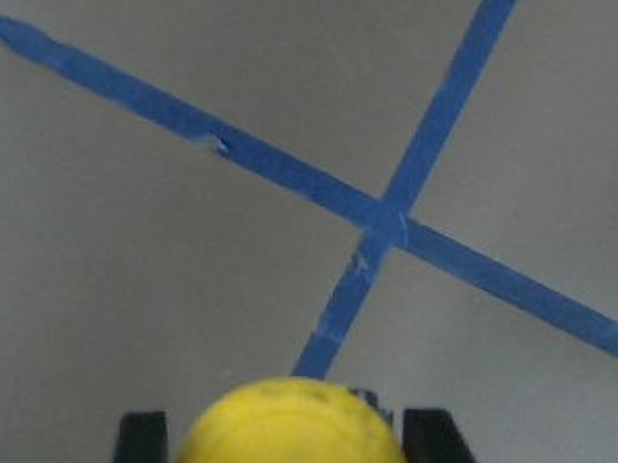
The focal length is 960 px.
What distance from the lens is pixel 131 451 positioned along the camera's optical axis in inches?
5.75

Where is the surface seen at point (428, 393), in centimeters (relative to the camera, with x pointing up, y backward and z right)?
(-5.0, -31.4, 3.7)

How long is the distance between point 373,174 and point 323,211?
0.019m

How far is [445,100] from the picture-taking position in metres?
0.301

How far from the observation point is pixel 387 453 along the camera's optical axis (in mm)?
151

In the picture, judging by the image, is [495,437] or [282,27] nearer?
[282,27]

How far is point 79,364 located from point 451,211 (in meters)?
0.125

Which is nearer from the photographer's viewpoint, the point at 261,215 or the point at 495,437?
the point at 261,215

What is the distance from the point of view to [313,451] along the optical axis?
5.82 inches

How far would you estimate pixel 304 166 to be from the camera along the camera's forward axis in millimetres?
298

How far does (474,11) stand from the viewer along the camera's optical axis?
0.298 m

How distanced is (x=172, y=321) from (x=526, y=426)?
11.7 centimetres

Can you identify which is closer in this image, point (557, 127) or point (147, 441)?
point (147, 441)

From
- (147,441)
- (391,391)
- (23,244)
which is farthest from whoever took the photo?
(391,391)

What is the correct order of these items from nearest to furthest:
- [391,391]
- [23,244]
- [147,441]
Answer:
[147,441], [23,244], [391,391]

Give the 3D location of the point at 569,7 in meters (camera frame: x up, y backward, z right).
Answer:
(0.070, -0.302, 0.082)

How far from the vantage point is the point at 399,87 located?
0.299 metres

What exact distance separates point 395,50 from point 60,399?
150 mm

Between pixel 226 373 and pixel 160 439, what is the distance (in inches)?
6.08

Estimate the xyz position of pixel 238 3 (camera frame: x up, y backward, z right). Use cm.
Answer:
(7.0, -28.8, -2.1)

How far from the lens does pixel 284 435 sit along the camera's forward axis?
14.8 cm

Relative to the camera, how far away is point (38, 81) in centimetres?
28.3
